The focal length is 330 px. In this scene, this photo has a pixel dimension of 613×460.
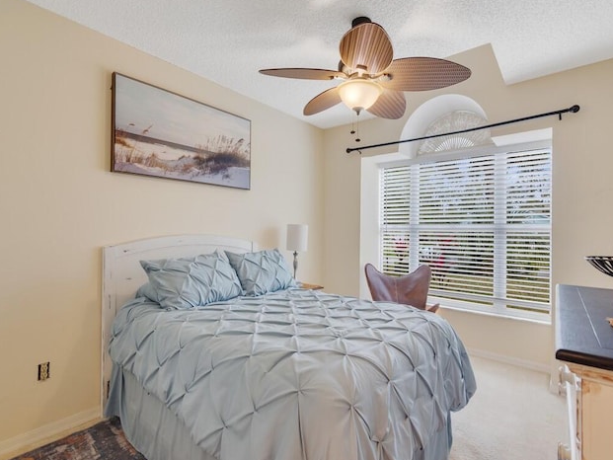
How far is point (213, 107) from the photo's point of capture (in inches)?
123

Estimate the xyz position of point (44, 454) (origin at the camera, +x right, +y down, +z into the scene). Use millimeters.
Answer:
(-1516, 1302, 1921)

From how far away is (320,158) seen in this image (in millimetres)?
4467

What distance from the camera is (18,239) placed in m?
2.03

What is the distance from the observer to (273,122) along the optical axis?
148 inches

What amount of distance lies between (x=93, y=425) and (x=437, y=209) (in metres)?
3.76

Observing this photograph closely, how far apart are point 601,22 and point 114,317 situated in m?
3.85

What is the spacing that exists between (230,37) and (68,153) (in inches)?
54.7

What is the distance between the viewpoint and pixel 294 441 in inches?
43.3

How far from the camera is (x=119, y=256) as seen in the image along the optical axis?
2.43 m

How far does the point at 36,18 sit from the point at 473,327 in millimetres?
4438

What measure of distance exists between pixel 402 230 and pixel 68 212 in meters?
3.45

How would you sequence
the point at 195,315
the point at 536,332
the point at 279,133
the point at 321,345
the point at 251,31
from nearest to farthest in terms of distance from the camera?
1. the point at 321,345
2. the point at 195,315
3. the point at 251,31
4. the point at 536,332
5. the point at 279,133

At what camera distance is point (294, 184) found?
406 cm

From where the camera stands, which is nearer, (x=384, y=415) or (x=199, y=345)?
(x=384, y=415)

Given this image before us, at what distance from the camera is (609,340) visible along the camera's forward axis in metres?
0.83

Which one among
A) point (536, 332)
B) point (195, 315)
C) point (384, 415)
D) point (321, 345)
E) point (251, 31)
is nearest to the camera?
point (384, 415)

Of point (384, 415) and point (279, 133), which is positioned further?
point (279, 133)

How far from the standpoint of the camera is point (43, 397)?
2112mm

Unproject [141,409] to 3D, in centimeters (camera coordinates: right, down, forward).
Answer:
(-96, 104, 193)

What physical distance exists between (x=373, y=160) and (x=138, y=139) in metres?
2.76

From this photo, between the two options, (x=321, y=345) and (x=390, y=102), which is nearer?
(x=321, y=345)

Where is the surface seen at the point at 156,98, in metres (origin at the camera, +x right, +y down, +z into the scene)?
(-1.21, -1.07, 2.68)
